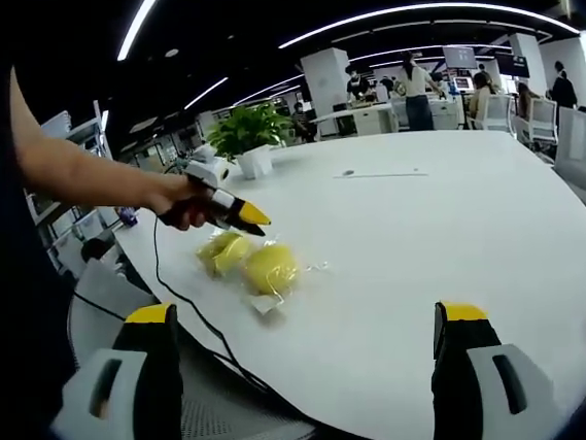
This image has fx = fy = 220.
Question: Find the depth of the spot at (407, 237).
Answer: 0.326m

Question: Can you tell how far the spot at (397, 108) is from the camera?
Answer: 2.536m

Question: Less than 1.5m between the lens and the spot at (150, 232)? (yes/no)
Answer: Yes

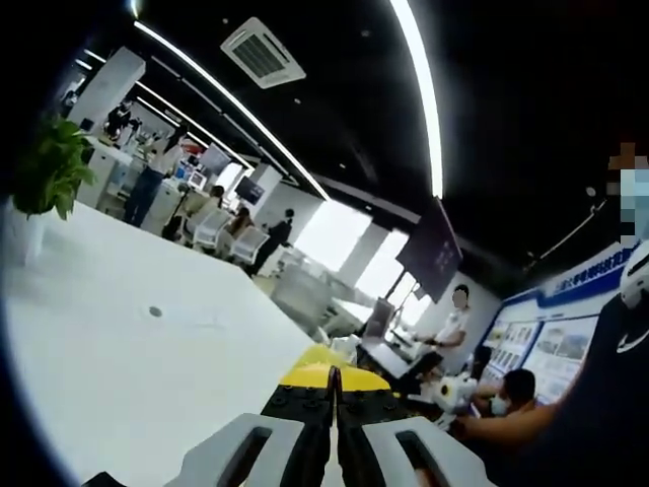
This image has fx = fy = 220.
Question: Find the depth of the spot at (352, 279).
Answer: 4.900m

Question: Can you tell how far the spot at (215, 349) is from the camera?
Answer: 0.460m

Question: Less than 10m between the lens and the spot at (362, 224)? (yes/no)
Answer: Yes

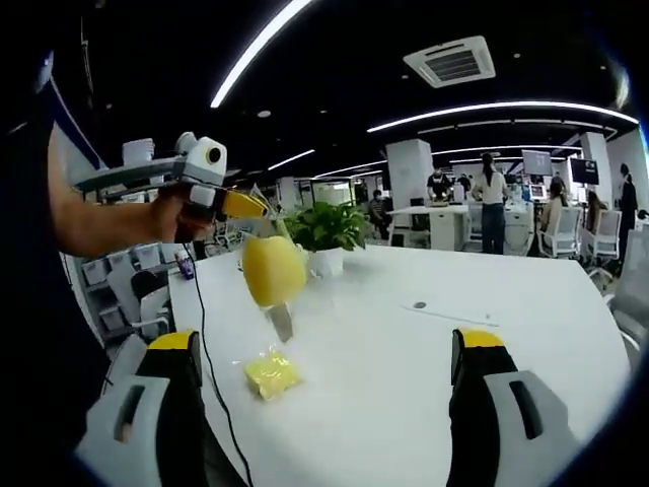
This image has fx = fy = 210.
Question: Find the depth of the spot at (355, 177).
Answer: 5.812m

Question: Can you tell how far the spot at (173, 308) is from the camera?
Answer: 0.692m

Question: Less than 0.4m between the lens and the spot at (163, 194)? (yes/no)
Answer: Yes

